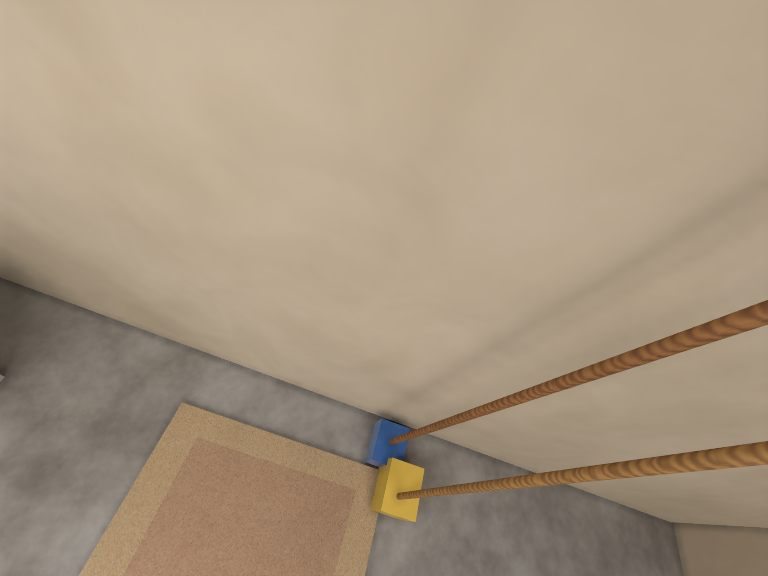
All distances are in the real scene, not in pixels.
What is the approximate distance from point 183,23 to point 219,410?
5.211 feet

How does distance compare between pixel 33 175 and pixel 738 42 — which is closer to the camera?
pixel 738 42

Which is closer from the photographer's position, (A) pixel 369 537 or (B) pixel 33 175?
(B) pixel 33 175

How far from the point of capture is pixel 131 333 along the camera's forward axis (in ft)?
5.58

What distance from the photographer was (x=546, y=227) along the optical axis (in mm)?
642

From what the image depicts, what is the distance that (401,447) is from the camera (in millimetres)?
1735

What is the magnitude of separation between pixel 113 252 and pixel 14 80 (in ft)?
1.90

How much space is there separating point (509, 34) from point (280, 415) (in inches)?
69.12

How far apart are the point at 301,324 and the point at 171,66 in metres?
0.82

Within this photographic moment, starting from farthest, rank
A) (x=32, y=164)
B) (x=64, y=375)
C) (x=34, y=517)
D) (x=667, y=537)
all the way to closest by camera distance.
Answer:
(x=667, y=537), (x=64, y=375), (x=34, y=517), (x=32, y=164)

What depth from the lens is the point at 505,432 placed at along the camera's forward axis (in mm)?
1599

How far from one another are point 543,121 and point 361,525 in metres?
1.77

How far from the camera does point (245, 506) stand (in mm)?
1497

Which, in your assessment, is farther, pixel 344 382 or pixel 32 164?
pixel 344 382

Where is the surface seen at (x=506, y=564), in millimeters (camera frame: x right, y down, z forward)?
(615, 1389, 1738)

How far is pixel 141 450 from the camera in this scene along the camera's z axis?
4.894ft

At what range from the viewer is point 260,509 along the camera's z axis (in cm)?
150.9

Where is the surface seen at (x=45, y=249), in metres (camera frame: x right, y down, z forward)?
(-1.238, -0.141, 1.265)

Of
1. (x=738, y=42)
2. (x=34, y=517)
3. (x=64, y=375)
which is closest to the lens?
(x=738, y=42)

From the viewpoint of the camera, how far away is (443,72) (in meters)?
0.48

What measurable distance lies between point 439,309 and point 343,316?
0.33m

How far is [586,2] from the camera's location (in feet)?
1.27

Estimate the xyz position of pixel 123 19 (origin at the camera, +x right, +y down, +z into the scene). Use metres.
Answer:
(-0.401, -0.413, 0.532)
